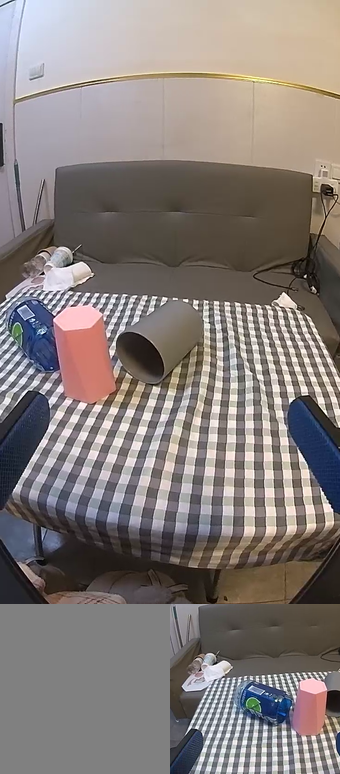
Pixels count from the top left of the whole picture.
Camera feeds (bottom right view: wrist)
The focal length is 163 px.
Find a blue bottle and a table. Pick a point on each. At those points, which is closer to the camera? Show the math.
Blue bottle: pixel (263, 702), depth ≈ 31.2 cm
Table: pixel (275, 768), depth ≈ 24.1 cm
Depths: 24.1 < 31.2
Answer: table
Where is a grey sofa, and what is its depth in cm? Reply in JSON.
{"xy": [272, 636], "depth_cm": 116.7}
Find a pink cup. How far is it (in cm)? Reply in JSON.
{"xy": [310, 707], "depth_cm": 27.0}
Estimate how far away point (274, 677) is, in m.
0.507
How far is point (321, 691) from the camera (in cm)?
26.2
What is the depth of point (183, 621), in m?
1.185
